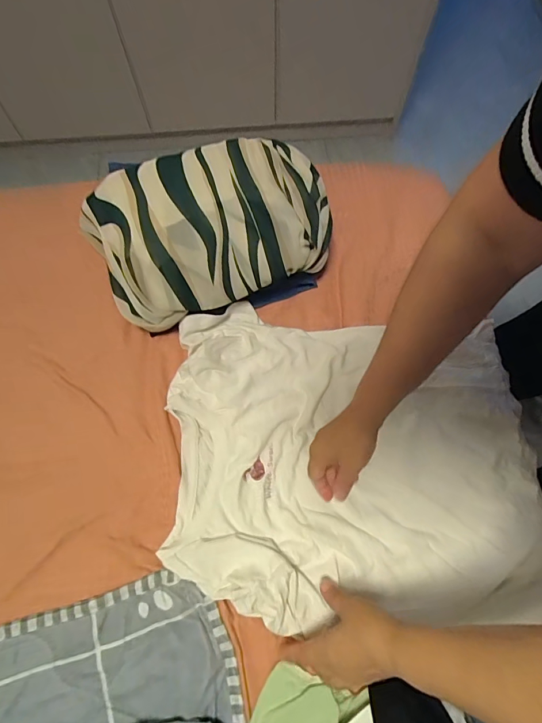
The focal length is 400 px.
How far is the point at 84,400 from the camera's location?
618 mm

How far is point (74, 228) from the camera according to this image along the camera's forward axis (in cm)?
65.7

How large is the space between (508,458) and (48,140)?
70.22 inches

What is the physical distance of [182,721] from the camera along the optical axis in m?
0.467

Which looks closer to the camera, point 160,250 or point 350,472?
point 350,472

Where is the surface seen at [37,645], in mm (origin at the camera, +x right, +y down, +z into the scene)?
(-283, 343, 497)

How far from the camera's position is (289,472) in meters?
0.561

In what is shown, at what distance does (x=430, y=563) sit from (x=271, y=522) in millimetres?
209

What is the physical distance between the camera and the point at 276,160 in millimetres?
580

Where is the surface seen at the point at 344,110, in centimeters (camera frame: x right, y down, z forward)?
(24.6, -83.6, 132.0)

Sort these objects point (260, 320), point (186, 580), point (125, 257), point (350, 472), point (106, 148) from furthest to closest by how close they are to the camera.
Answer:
point (106, 148), point (260, 320), point (125, 257), point (186, 580), point (350, 472)

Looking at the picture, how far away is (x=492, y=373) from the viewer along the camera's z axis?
0.621 meters

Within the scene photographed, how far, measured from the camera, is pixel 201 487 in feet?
1.834

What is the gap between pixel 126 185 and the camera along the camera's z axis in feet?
1.848

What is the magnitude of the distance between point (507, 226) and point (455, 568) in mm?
419

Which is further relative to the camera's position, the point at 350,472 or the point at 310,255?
the point at 310,255

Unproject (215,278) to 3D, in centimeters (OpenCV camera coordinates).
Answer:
(-7.6, -11.4, 55.3)

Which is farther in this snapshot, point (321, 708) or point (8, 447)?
point (8, 447)

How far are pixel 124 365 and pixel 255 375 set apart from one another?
0.209m

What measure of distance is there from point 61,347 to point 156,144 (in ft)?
3.981

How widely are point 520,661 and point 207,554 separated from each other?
344 mm

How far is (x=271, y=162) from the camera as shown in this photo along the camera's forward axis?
1.940 feet

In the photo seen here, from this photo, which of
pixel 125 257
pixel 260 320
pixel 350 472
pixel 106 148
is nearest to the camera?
pixel 350 472
